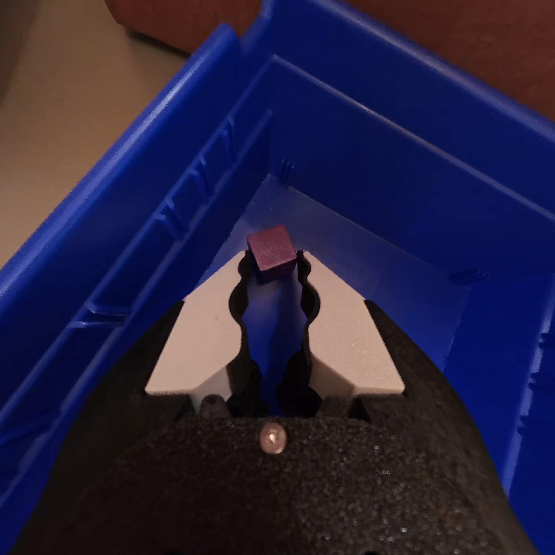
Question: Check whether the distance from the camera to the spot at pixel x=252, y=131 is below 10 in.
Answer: Yes.

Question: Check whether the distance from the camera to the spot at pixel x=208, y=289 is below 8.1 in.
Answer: Yes.

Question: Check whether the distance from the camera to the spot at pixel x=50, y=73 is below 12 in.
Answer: Yes.

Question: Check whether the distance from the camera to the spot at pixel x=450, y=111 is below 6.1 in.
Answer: Yes.

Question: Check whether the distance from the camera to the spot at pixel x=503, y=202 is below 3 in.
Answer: No.

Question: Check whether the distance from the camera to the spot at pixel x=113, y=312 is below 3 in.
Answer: No.

